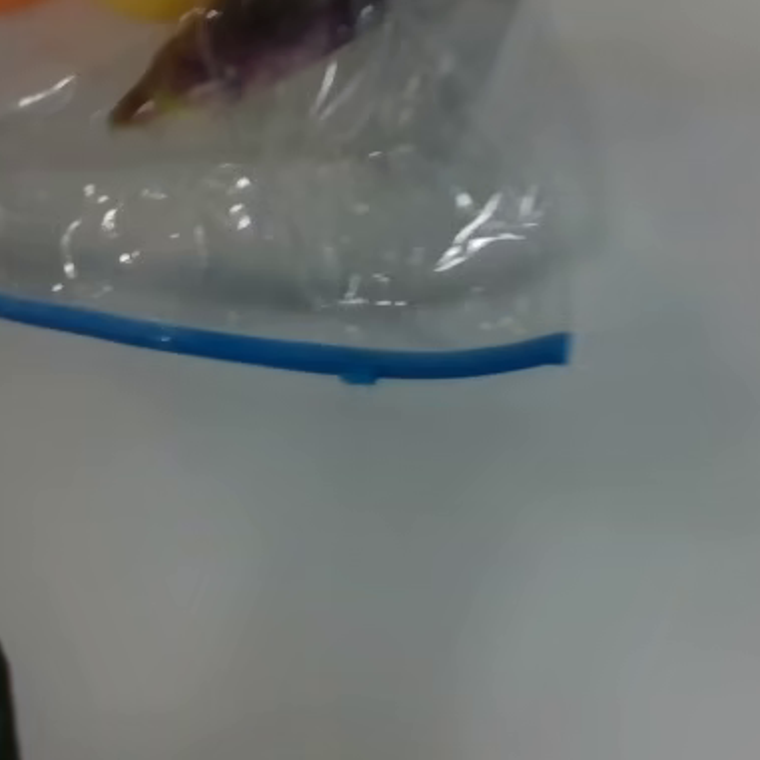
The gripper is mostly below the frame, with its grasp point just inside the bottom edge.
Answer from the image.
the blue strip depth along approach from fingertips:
25.1 cm
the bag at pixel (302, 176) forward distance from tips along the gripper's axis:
30.7 cm
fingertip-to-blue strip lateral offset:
left by 2.5 cm
